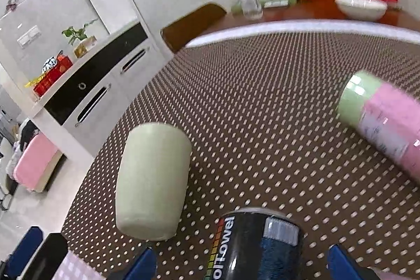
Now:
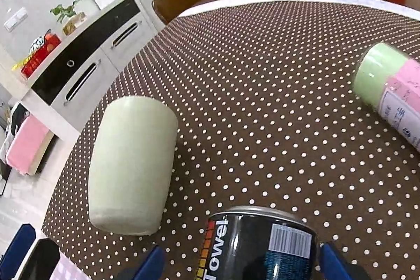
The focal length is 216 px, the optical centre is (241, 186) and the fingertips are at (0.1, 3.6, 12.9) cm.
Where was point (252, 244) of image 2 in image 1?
[251, 234]
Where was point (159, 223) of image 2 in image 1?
[175, 231]
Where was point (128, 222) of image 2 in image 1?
[151, 225]
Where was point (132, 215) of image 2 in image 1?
[155, 220]
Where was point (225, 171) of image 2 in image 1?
[232, 186]
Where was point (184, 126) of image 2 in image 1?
[196, 150]
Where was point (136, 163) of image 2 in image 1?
[158, 178]
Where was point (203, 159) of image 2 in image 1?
[213, 177]
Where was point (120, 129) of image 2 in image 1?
[144, 150]
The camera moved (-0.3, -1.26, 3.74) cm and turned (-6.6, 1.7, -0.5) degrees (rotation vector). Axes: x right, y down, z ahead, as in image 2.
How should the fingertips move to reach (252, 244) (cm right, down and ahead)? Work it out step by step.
Match in image 1: (251, 234)
Lens distortion: small
With the camera's turn undone = (251, 234) rotated by (6.6, -1.7, 0.5) degrees = (244, 208)
Parallax in y = 208 - 244 = -36 px
Pixels from centre = 208 - 186 = 22 px
Depth = (focal length * move down - pixels from centre * move ahead) / parallax = (216 * (-1.26) - 22 * 3.74) / (-36) = (-272.16 - 82.28) / (-36) = -354.44 / (-36) = 9.8 cm
Right of the camera = (x - centre x) * depth / focal length = (252 - 241) * 9.8 / 216 = 0.5 cm
Down from the camera = (y - centre y) * depth / focal length = (244 - 186) * 9.8 / 216 = 2.6 cm
Offset = (right, down, depth) - fingertips = (0.5, 2.6, 9.8) - (0.1, 3.6, 12.9) = (0.4, -1.0, -3.1) cm
Between the fingers? maybe
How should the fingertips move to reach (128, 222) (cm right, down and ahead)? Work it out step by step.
Match in image 1: (151, 225)
Lens distortion: large, but it has little effect on this depth
With the camera's turn undone = (151, 225) rotated by (6.6, -1.7, 0.5) degrees = (144, 199)
Parallax in y = 199 - 222 = -23 px
Pixels from centre = 199 - 186 = 13 px
Depth = (focal length * move down - pixels from centre * move ahead) / parallax = (216 * (-1.26) - 13 * 3.74) / (-23) = (-272.16 - 48.62) / (-23) = -320.78 / (-23) = 13.9 cm
Right of the camera: about -8.1 cm
Down from the camera: about 2.6 cm
Offset = (right, down, depth) - fingertips = (-8.1, 2.6, 13.9) - (0.1, 3.6, 12.9) = (-8.2, -1.0, 1.0) cm
Between the fingers? no
